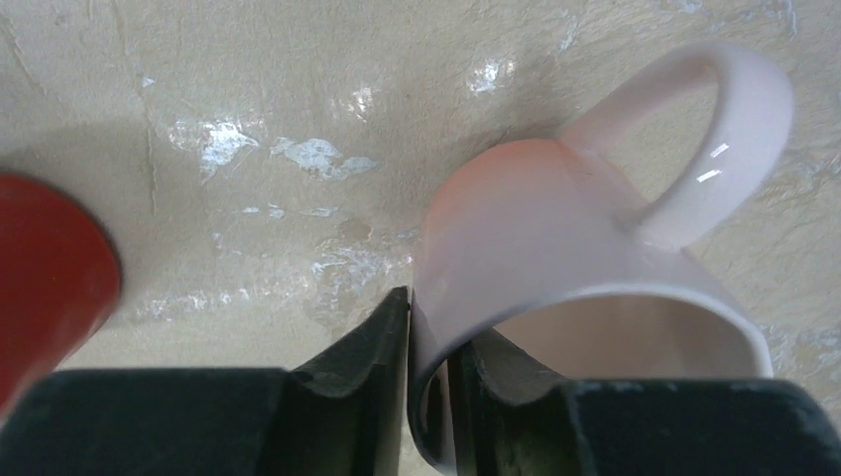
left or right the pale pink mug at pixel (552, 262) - Right.
